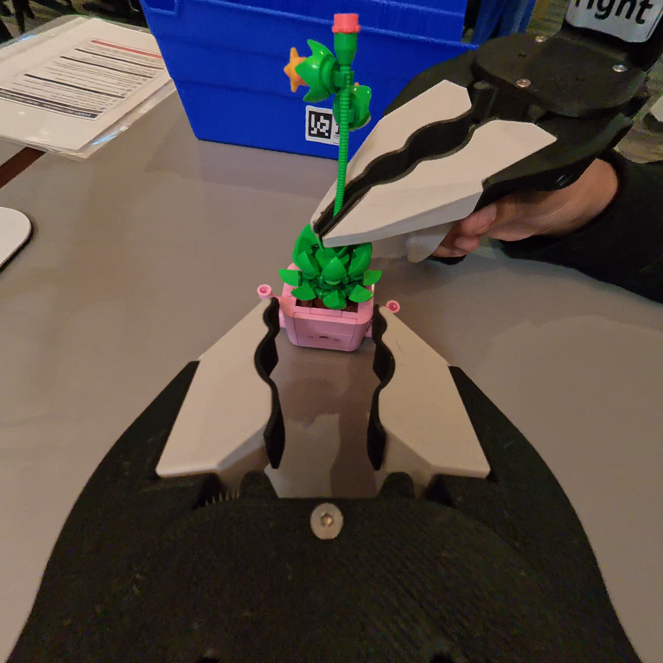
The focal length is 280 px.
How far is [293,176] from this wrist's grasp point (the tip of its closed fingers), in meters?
0.188

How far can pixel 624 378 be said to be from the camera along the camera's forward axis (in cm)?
20.0

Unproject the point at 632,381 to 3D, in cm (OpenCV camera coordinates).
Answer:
(21.6, 3.6, 20.0)

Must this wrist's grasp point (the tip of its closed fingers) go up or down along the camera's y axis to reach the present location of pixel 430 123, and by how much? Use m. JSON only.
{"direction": "up", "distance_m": 0.078}

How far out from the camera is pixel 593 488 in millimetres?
162

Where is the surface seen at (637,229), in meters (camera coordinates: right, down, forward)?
(0.215, -0.072, 0.196)

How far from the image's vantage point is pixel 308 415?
16.6cm

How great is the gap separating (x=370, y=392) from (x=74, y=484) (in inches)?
6.37

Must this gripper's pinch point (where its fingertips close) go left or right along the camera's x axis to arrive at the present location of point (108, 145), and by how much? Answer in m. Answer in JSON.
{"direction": "left", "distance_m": 0.215}

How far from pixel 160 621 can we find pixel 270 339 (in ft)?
0.247

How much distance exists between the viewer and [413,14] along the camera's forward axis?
0.325 metres

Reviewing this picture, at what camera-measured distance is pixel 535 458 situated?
0.214 ft

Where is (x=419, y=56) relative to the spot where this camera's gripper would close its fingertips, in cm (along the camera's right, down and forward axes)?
(6.6, -19.3, 5.7)

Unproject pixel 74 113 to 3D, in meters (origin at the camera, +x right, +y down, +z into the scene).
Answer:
(-0.264, -0.223, 0.285)

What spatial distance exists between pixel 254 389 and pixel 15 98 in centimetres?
44.9

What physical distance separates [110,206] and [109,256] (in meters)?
0.056

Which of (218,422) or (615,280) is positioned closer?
(218,422)

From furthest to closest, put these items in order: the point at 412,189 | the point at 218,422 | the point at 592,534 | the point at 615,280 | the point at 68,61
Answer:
the point at 68,61, the point at 615,280, the point at 592,534, the point at 412,189, the point at 218,422

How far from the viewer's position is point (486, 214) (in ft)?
0.431

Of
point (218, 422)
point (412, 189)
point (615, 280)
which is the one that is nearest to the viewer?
point (218, 422)

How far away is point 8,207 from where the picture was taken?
0.218 meters

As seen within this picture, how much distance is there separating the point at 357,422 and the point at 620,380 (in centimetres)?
19.5

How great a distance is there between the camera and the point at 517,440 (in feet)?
0.226

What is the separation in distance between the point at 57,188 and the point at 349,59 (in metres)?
0.280

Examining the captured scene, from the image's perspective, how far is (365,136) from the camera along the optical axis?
0.268 m

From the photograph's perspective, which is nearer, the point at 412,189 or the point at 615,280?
the point at 412,189
